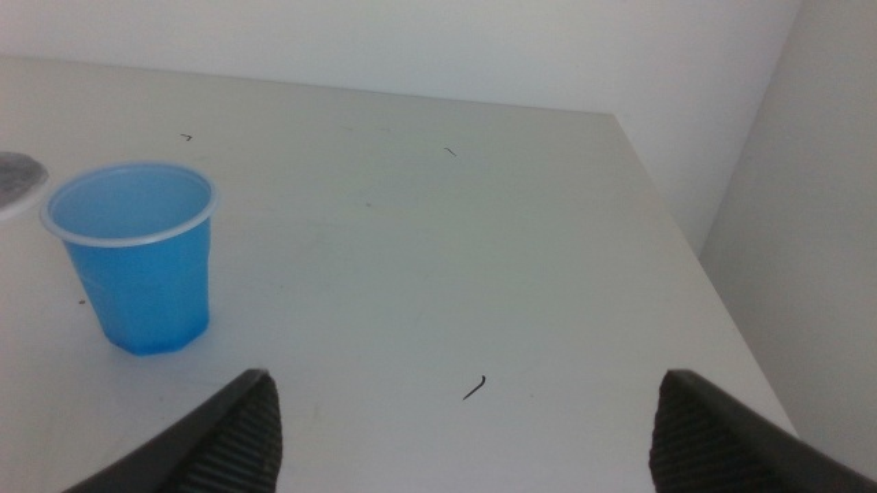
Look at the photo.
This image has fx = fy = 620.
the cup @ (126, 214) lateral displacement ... Left: 15.8 cm.
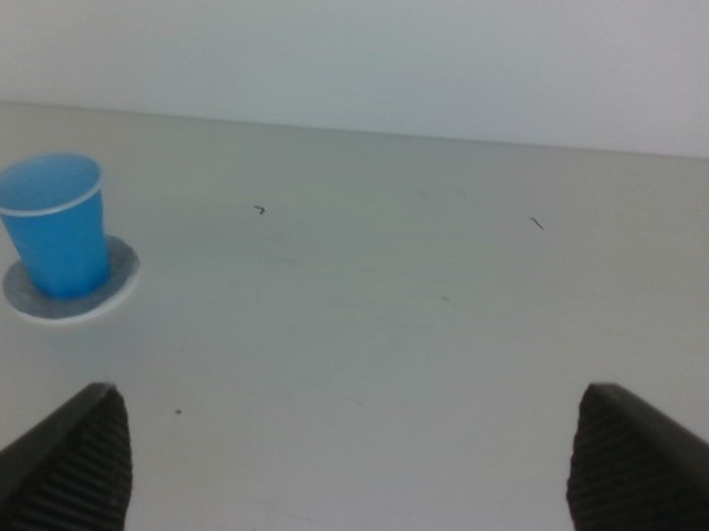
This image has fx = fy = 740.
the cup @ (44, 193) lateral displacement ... Left: 17.6 cm.
